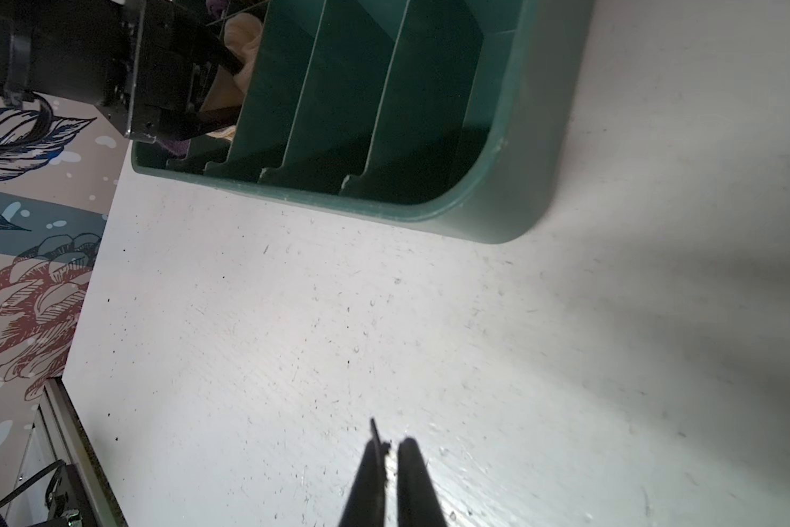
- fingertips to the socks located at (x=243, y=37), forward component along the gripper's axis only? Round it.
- 20 cm.
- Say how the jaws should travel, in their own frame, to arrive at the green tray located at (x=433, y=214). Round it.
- 1 cm to the right, then 5 cm up, then 4 cm forward.
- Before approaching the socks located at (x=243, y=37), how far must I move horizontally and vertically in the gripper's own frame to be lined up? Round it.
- 9 cm to the left, then 10 cm up.
